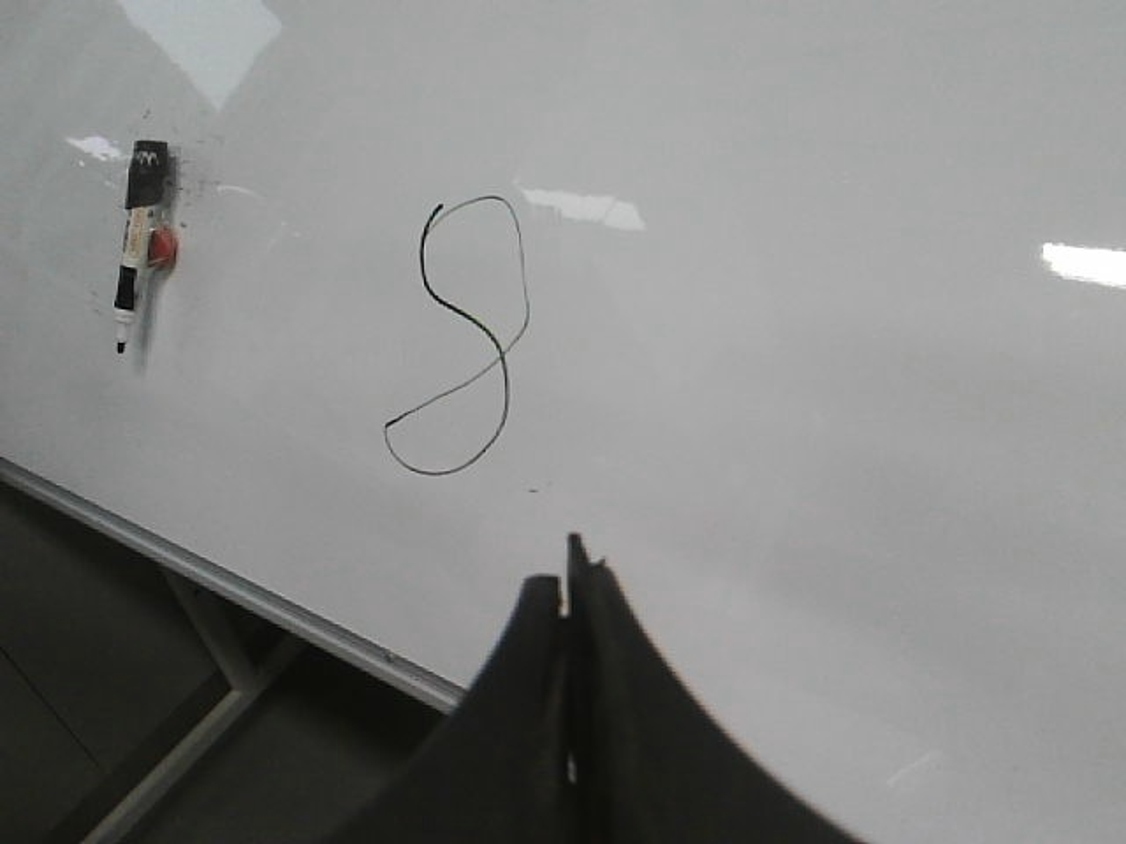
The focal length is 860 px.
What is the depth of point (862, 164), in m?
0.341
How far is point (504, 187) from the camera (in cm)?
43.7
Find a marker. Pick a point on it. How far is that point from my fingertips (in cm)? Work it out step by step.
Where the fingertips would meet: at (579, 639), depth: about 11.7 cm
Marker: at (150, 153), depth: about 55.8 cm
Ahead = object depth - fingertip depth = 55.8 - 11.7 = 44.1 cm
Right of the fingertips: about -26.3 cm
Down from the fingertips: about -19.0 cm
Total distance = sqrt(ahead^2 + right^2 + down^2) = sqrt(44.1^2 + (-26.3)^2 + (-19.0)^2) = 54.7 cm
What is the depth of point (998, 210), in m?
0.316
